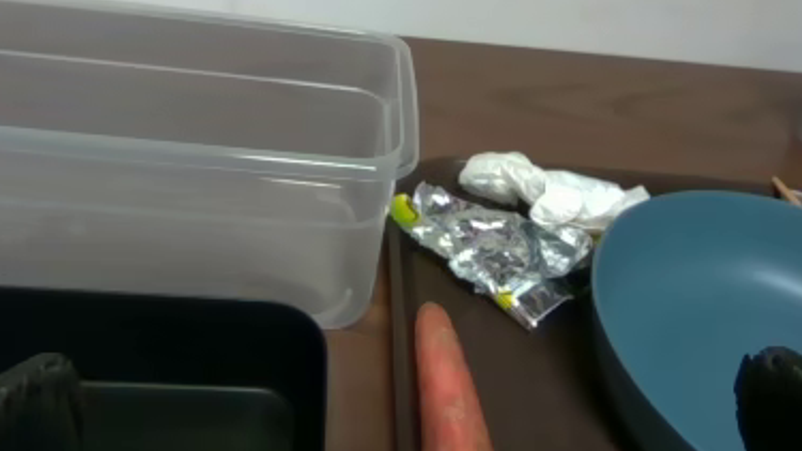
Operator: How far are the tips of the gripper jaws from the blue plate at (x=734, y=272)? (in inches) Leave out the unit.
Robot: 12.6
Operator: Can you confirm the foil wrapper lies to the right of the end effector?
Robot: Yep.
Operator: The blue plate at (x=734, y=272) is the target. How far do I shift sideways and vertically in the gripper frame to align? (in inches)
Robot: right 6.7, down 5.9
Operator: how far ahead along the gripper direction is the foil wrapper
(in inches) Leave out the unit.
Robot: 8.6
